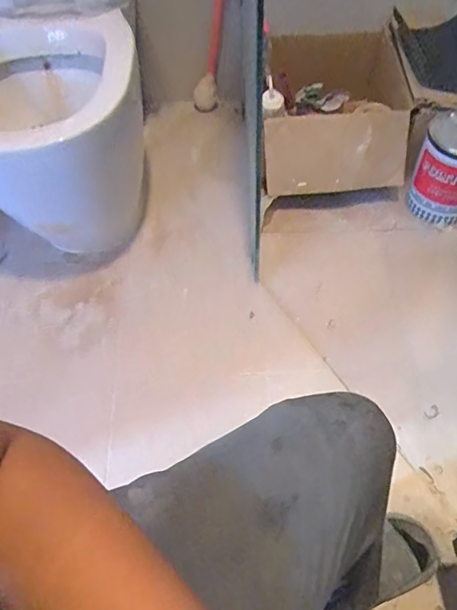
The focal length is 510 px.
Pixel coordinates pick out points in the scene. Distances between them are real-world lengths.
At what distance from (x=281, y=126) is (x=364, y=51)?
45.2cm

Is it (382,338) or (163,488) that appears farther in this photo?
(382,338)

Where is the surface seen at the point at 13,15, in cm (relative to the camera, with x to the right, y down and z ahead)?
(-43.9, -59.1, 107.5)

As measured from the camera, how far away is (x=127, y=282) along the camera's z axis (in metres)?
1.176

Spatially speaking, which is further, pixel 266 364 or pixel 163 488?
pixel 266 364

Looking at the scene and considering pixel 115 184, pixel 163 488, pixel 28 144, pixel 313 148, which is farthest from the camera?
pixel 313 148

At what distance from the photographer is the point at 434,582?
2.599ft

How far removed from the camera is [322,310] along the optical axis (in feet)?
3.742

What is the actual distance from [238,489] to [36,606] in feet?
0.559

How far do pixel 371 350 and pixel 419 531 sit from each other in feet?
1.275

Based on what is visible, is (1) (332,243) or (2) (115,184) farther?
(1) (332,243)

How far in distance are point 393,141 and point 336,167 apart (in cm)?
14.3

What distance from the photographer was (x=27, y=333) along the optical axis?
1.147 meters

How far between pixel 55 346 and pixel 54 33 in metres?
0.679

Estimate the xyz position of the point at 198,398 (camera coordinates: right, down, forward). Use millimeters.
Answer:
(-67, 208, 1120)

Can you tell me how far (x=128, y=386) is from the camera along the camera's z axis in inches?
44.91

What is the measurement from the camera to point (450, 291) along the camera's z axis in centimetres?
115.3

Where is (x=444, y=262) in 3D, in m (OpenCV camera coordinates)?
(0.508, -0.099, 1.198)

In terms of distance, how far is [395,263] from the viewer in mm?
1208

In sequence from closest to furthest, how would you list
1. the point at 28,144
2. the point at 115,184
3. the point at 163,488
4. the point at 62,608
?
the point at 62,608 < the point at 163,488 < the point at 28,144 < the point at 115,184

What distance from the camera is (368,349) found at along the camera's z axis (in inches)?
43.04

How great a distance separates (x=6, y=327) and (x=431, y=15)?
4.245ft

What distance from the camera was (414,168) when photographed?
3.926ft
